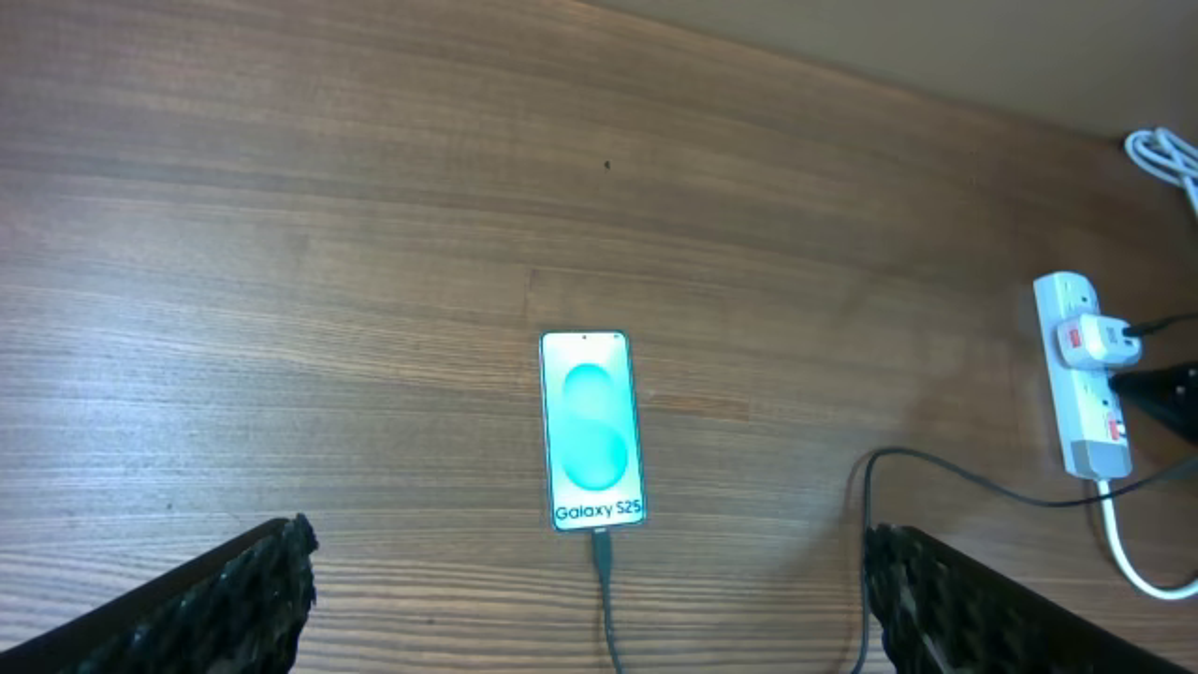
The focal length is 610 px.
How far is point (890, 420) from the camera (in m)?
0.532
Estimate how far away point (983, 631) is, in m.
0.075
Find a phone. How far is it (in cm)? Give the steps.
Location: (588, 394)
Opposite edges: (586, 331), (598, 526)
Size in the image = √((598 − 586)² + (526 − 331)²) = 195 px
True size ≈ 14.4 cm
Distance from the camera = focal length × true size / size in the image = 610 × 14.4 / 195 = 45.0 cm
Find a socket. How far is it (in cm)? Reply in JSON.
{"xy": [1092, 429], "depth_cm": 56.5}
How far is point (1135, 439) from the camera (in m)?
0.607
